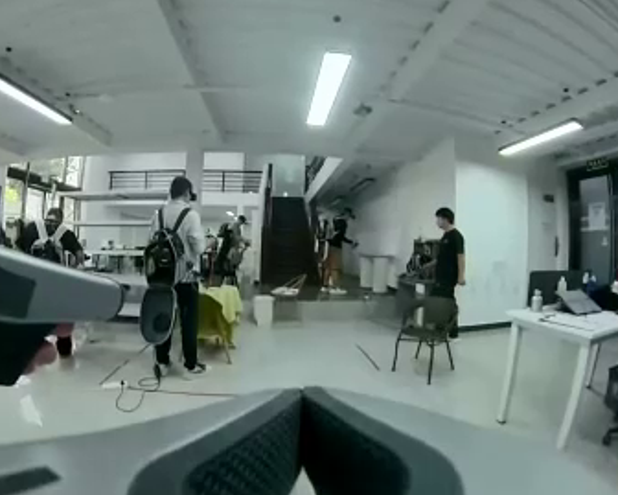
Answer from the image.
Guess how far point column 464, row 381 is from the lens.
Looks like 208.8 centimetres.
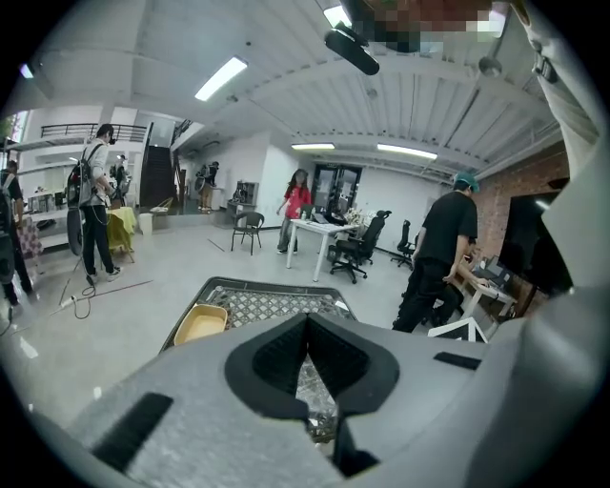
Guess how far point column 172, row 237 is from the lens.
Looks like 227.0 centimetres.
